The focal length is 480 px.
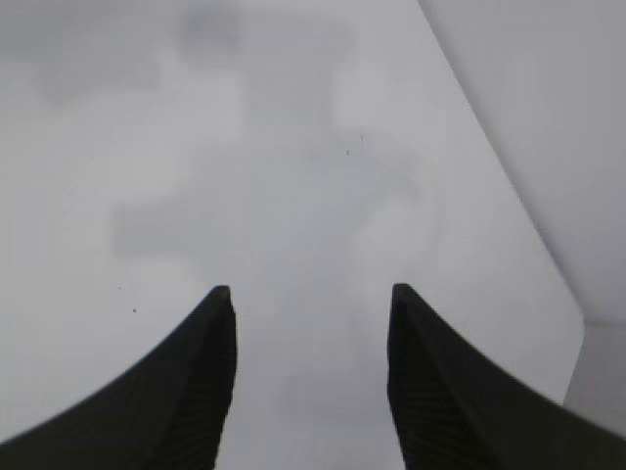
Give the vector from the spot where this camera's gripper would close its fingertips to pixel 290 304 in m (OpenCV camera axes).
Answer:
(-0.012, 0.022, 0.141)

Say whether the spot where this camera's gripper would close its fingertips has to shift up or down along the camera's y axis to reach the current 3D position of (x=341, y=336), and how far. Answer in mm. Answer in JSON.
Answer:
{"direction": "down", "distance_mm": 44}

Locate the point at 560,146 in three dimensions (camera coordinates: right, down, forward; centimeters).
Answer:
(19.3, -5.6, 38.0)

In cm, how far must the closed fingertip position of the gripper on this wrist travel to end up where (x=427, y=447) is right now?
4.4

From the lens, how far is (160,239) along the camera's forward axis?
0.22 m

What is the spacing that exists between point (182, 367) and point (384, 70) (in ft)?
0.92

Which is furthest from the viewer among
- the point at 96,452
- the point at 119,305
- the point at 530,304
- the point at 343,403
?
the point at 530,304

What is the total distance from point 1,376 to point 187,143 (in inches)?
4.80

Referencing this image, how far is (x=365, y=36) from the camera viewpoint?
12.40 inches

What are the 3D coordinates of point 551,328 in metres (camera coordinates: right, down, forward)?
(0.210, 0.099, 0.431)

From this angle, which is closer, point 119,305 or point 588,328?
point 119,305

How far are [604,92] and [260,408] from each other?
30.9 cm

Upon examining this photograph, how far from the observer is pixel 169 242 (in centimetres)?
22.3

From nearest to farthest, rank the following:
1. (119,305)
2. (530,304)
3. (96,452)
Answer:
1. (96,452)
2. (119,305)
3. (530,304)

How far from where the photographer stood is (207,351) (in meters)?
0.09

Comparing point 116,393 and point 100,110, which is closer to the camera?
point 116,393

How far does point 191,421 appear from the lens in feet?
0.25

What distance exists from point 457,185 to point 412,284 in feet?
0.30

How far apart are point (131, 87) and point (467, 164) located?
25.5 centimetres

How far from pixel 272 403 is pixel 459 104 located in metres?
0.26

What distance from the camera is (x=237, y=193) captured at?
247 millimetres

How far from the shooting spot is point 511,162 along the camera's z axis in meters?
0.41

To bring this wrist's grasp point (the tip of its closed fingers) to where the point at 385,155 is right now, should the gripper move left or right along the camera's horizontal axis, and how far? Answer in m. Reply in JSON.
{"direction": "right", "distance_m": 0.048}

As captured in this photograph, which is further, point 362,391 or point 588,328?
point 588,328

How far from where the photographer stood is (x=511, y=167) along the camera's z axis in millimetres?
409

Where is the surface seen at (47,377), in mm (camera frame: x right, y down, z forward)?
(-105, 63, 189)

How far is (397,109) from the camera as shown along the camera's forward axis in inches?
12.96
